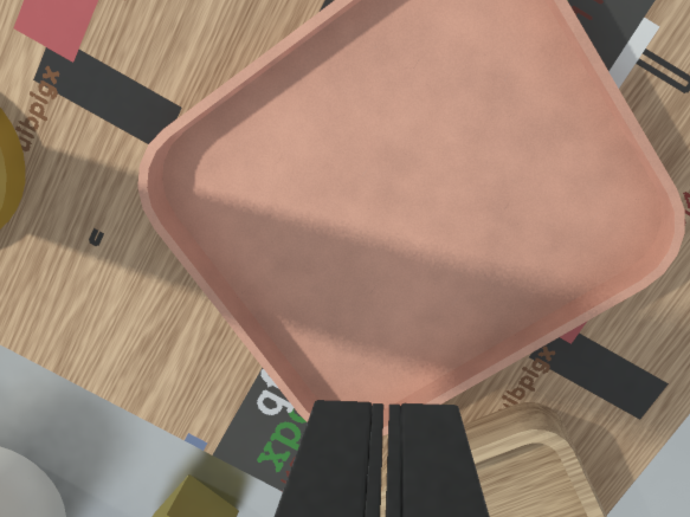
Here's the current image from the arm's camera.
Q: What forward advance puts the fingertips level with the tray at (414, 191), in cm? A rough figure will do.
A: 25 centimeters ahead.
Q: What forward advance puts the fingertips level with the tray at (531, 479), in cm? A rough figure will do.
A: 24 centimeters ahead.
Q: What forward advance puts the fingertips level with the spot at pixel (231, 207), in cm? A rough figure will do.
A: 25 centimeters ahead.
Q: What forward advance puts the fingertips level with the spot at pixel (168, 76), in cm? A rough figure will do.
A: 26 centimeters ahead.
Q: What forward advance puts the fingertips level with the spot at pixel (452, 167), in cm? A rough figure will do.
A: 25 centimeters ahead.
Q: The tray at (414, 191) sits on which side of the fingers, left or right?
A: Right, that's it.
